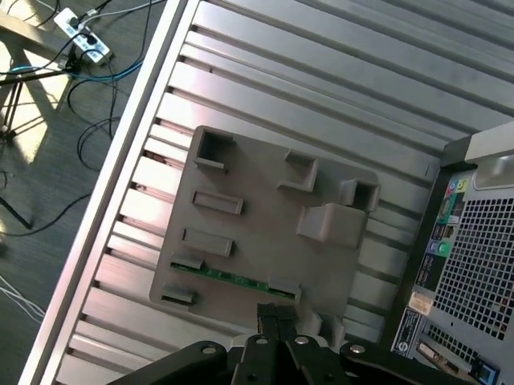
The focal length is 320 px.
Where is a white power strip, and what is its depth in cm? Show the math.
Location: (86, 40)
Edges: (75, 44), (89, 30)
Size in pixels = √((89 - 75)² + (44 - 30)²) = 20 px
True size ≈ 7.5 cm
Depth = focal length · true size / size in pixels = 320 · 7.5 / 20 = 120.0 cm
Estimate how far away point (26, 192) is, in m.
1.180
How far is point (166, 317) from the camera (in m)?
0.359
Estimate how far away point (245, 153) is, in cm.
36.2
